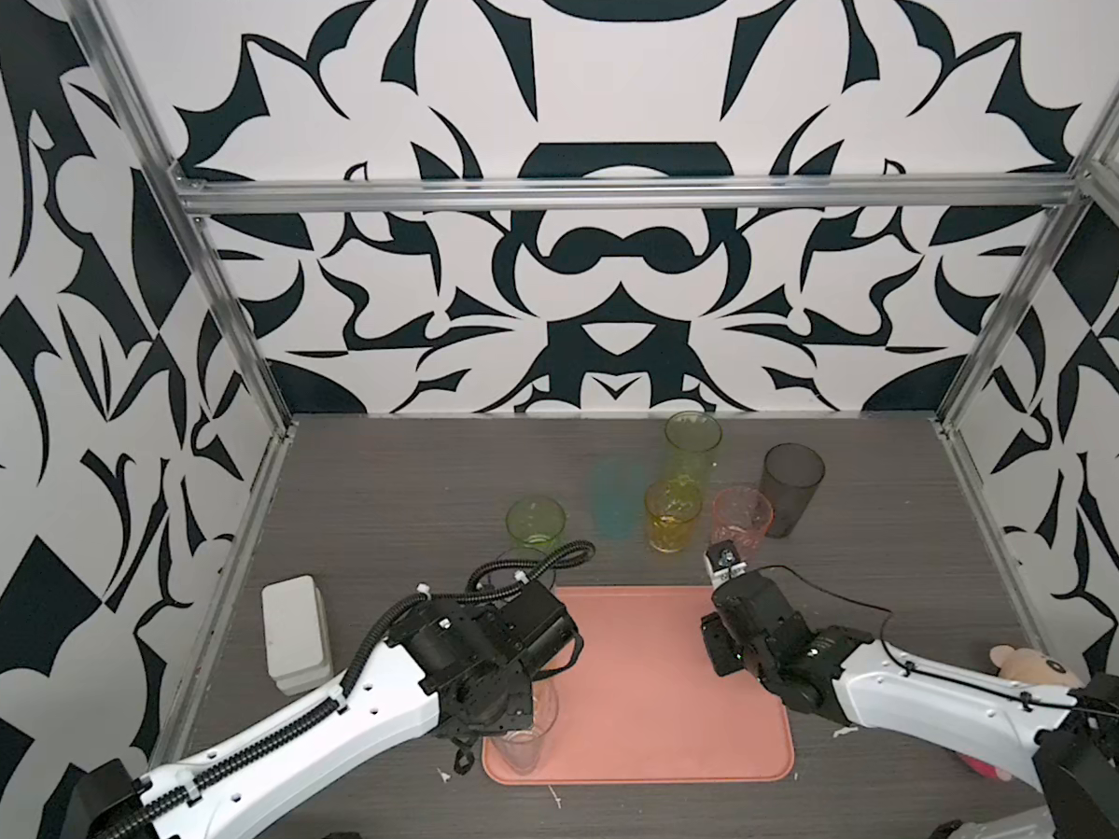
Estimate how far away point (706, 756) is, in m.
0.856
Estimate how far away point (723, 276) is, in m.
1.087
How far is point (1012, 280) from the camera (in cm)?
107.7
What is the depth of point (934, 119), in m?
0.906
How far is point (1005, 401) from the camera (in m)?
1.143
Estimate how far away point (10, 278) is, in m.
0.696
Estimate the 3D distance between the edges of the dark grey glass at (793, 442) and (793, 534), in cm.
15.0
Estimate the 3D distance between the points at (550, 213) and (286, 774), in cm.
81.3
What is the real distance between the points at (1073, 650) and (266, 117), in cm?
127.6
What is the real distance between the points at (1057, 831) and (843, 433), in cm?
89.3
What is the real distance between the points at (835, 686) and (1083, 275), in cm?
79.4
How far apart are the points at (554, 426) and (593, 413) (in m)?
0.073
